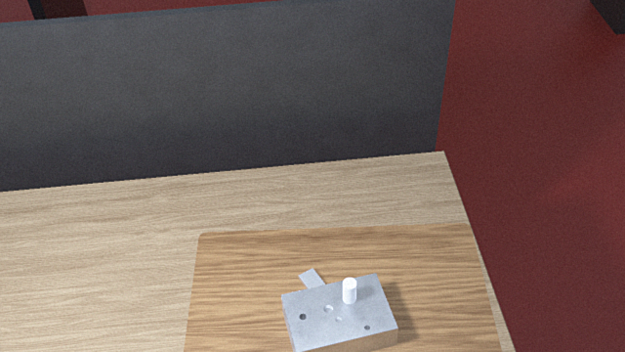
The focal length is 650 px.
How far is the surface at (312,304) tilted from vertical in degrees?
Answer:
~90 degrees
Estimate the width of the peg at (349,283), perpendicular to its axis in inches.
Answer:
~0.9 inches
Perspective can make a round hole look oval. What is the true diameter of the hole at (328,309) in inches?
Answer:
~0.6 inches
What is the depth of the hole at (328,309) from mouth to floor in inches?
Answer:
~0.3 inches
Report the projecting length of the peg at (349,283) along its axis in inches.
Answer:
~1.7 inches
